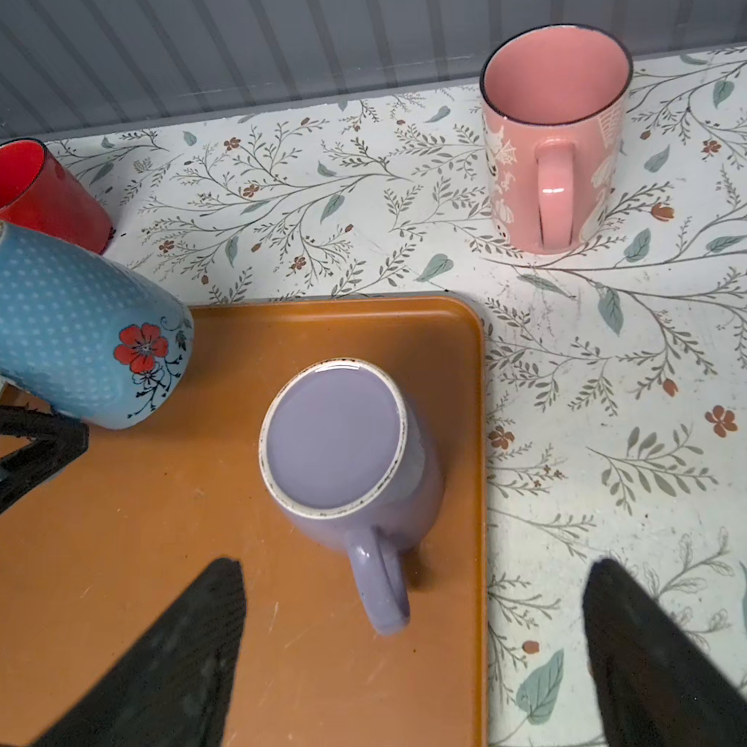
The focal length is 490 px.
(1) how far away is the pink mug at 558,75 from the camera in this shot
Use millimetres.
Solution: Around 324 mm.
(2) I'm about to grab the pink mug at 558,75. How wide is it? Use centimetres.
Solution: Something like 7.9 cm.
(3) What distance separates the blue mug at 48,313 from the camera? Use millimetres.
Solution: Roughly 227 mm from the viewpoint.
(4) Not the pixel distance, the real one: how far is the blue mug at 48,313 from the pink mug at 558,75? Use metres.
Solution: My estimate is 0.320 m.
